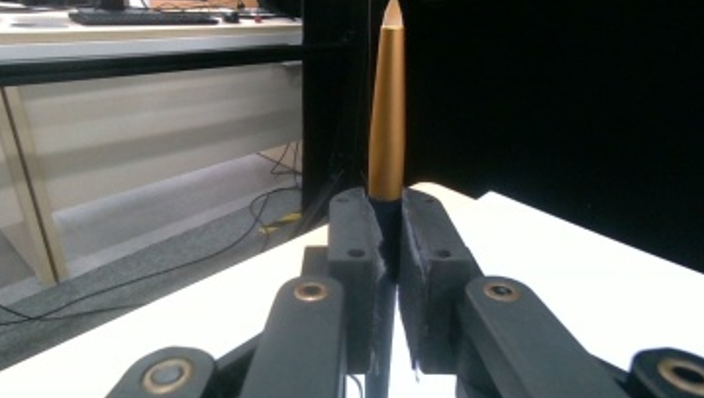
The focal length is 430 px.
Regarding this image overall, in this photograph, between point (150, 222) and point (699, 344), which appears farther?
point (150, 222)

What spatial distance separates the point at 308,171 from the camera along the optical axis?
4.818 feet

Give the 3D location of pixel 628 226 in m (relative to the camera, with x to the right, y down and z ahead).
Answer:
(0.698, 0.070, 1.086)

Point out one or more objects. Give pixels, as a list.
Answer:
- gold-tipped pen (387, 100)

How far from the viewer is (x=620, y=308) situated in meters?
0.39

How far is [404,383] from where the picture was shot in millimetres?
295

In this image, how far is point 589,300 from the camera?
397mm

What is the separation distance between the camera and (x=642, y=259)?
0.47 m

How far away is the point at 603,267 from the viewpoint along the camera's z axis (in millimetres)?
447

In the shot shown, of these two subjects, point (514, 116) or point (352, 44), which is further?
point (352, 44)

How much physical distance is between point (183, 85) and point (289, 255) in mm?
1142

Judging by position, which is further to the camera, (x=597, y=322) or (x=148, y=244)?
(x=148, y=244)

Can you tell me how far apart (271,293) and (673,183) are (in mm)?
1020

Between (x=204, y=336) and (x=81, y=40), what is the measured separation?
107.8 cm

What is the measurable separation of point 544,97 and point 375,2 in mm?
571

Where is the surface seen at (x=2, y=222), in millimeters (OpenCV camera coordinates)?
(-948, 64, 1121)

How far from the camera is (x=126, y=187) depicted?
136.7 centimetres

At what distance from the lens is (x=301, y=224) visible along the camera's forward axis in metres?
1.57
